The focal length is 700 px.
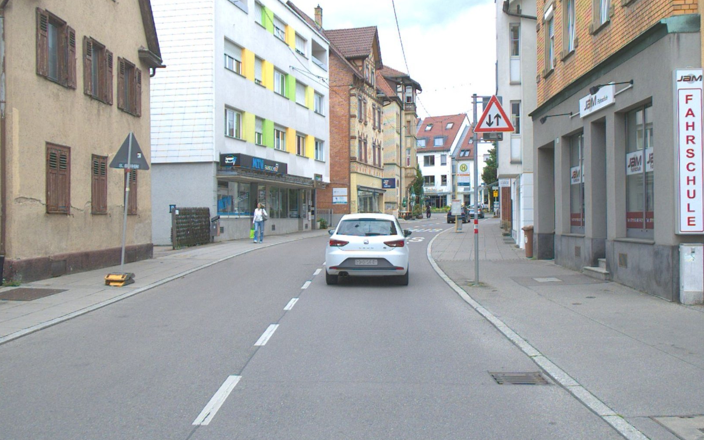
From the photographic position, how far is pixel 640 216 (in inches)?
520

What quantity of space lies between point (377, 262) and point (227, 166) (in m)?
19.5

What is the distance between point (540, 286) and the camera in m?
13.5

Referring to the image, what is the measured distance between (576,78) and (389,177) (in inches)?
2173

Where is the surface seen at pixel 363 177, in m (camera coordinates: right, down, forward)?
(0.99, -3.38, 58.32)

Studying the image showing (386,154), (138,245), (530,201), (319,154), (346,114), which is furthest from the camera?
(386,154)

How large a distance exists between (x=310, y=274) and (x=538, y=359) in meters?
10.1

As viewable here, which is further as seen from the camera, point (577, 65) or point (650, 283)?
point (577, 65)

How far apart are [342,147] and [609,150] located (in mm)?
43049

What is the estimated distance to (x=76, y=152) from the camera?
54.1 feet

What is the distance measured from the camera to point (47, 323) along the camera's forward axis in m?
9.88

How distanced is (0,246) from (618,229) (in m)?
12.1

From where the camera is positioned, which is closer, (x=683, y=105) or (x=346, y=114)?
(x=683, y=105)

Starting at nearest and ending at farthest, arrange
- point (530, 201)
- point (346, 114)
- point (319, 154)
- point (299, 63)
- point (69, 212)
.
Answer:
point (69, 212) < point (530, 201) < point (299, 63) < point (319, 154) < point (346, 114)

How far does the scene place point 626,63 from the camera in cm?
1313

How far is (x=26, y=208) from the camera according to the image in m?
14.2

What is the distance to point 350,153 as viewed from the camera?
5630 centimetres

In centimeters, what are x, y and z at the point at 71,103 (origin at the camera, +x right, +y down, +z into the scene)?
(-638, -253, 1619)

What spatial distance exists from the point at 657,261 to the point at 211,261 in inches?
519

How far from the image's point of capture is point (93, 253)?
17.3 metres

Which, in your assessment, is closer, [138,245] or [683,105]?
[683,105]

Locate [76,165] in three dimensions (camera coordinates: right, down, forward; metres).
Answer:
(-6.35, -1.19, 16.44)

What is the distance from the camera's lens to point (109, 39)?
18.5 meters
